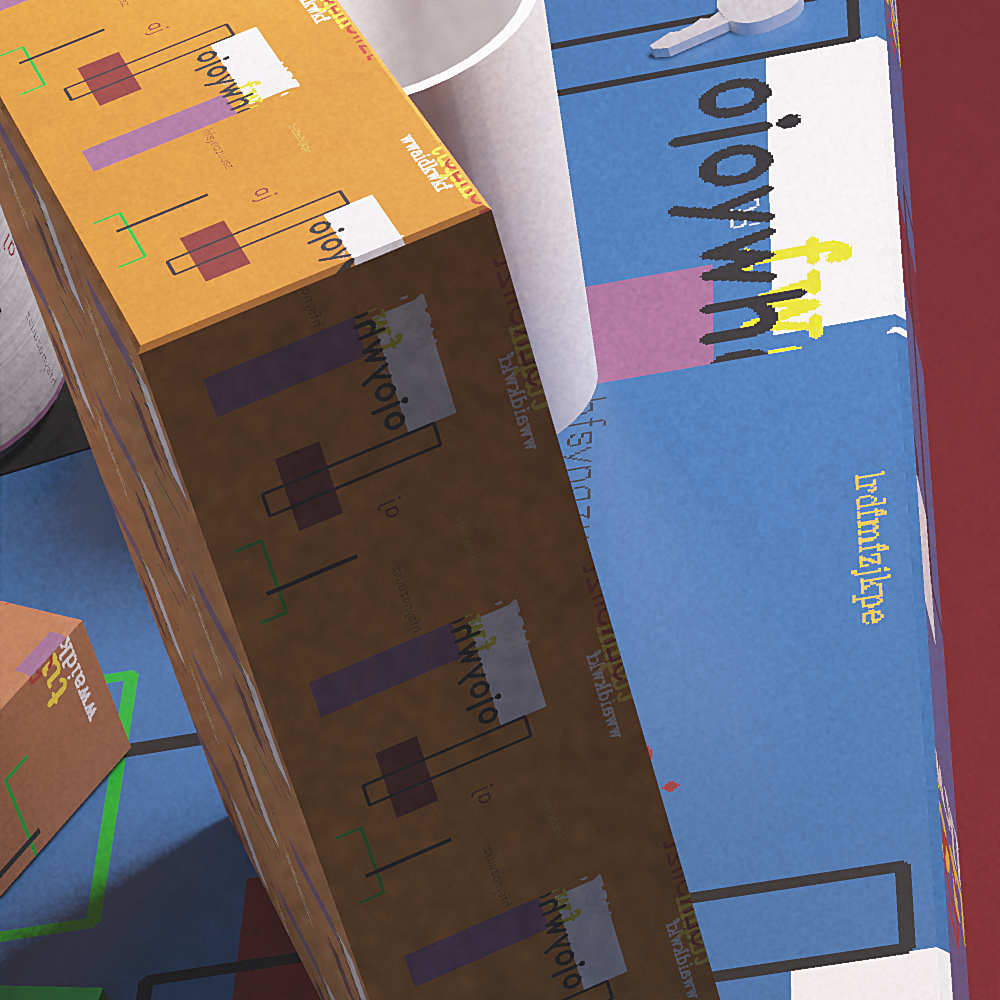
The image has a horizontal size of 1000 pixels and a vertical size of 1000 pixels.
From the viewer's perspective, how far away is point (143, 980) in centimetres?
83.0

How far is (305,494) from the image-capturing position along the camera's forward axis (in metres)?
0.636

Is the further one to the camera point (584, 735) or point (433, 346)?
point (584, 735)

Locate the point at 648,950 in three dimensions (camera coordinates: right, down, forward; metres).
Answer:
(0.024, 0.074, 0.706)

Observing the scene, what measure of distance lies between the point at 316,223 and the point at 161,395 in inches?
1.37

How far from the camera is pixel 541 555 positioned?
0.657 m

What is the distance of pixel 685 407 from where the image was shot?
0.933 metres

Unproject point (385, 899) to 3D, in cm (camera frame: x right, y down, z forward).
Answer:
(-1.8, 6.3, 68.2)

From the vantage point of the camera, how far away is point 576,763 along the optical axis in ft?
2.233

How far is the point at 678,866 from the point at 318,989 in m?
0.129

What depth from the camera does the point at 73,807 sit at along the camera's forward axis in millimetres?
872

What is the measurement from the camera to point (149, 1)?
0.692 metres

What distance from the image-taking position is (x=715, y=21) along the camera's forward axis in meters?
1.049

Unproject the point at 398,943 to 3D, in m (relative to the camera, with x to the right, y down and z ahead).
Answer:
(-0.016, 0.071, 0.687)

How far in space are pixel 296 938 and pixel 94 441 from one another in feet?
0.333

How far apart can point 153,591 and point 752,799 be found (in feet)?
0.404

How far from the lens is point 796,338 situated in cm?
94.3

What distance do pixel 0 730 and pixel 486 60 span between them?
0.166 m

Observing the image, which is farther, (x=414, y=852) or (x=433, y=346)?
(x=414, y=852)

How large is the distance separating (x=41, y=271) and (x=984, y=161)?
164.8cm
